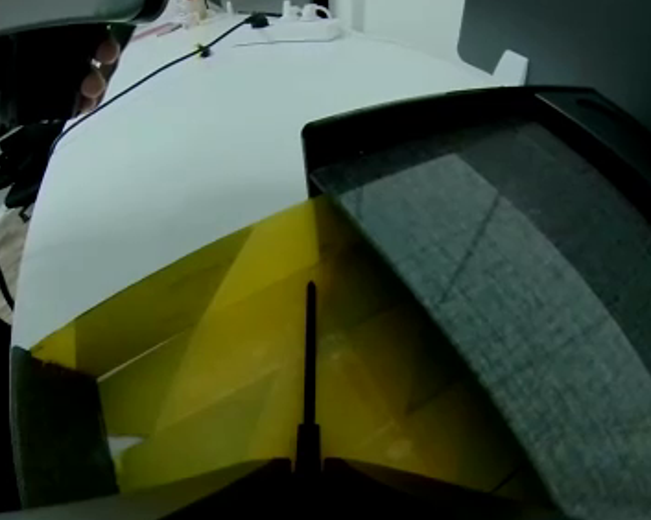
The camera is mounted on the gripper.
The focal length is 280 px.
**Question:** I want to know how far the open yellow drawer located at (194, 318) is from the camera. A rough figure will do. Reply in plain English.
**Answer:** I'd say 13 cm.

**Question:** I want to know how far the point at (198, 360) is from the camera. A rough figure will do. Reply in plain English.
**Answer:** I'd say 12 cm.

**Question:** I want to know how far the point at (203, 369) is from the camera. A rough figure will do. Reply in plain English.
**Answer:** I'd say 12 cm.

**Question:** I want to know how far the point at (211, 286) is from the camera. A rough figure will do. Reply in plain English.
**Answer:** I'd say 12 cm.

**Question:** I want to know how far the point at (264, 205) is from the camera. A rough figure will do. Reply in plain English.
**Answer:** I'd say 19 cm.

